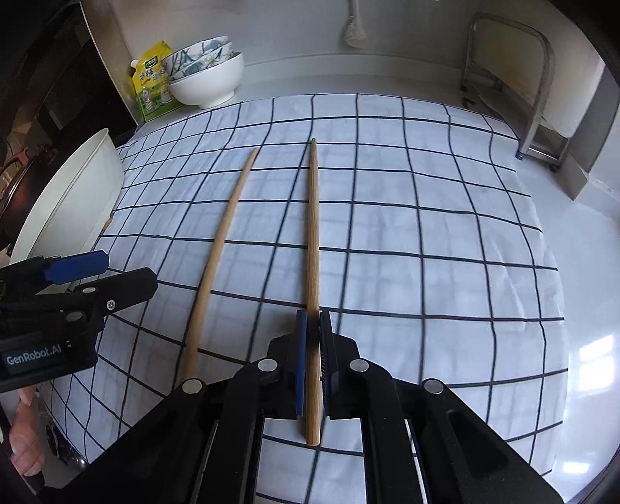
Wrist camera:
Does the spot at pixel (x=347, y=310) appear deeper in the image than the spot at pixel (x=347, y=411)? yes
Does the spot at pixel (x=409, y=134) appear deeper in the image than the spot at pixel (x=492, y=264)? yes
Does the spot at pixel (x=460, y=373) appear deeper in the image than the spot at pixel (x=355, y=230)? no
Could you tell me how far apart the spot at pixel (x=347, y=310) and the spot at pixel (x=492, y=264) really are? Looks like 105 mm.
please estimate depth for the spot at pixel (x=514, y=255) The camera is 125 mm from the spot at pixel (x=514, y=255).
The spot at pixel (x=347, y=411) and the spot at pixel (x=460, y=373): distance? Approximately 80 mm.
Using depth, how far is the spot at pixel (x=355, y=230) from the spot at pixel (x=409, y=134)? Around 131 mm.
